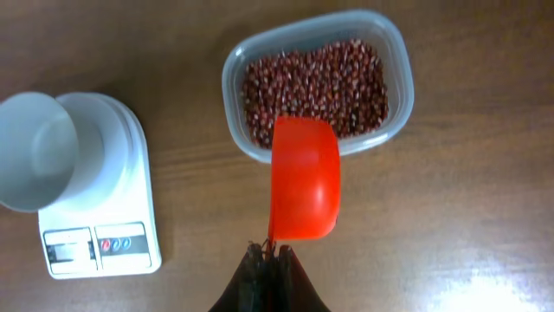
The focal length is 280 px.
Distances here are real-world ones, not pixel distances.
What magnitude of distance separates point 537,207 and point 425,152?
0.11 m

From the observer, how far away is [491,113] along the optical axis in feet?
0.92

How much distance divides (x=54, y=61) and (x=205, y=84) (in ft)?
0.75

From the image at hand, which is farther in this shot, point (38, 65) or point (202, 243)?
point (38, 65)

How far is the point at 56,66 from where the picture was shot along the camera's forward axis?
1.254 feet

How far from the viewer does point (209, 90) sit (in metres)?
0.34

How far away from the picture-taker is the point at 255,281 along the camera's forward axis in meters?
0.07

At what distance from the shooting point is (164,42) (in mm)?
353

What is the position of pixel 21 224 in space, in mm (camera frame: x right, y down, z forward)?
(-347, 93, 382)

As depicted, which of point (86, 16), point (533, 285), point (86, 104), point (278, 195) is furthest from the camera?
point (86, 16)

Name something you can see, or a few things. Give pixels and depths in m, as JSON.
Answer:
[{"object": "scoop", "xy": [305, 181], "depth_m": 0.094}, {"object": "scale", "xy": [103, 216], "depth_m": 0.332}, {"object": "beans", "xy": [316, 82], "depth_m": 0.267}]

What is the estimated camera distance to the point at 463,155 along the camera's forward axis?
0.28 m

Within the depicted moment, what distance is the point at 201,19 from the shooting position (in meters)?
0.35

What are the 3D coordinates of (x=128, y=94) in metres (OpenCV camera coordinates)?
(-0.188, -0.079, 0.359)

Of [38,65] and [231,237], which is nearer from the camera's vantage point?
[231,237]

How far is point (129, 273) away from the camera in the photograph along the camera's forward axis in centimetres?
33.2

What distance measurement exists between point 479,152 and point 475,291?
0.14 m

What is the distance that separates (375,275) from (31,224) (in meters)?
0.45
